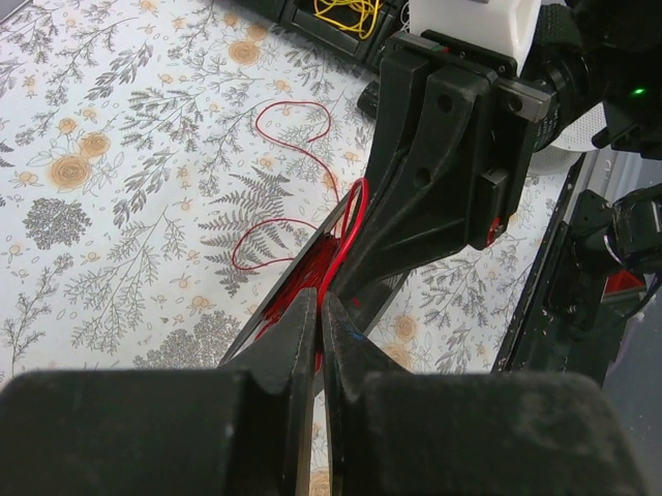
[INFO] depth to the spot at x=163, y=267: 429 mm
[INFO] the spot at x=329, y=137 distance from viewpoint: 519 mm
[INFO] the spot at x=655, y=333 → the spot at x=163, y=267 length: 632 mm
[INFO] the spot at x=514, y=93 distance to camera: 158 mm
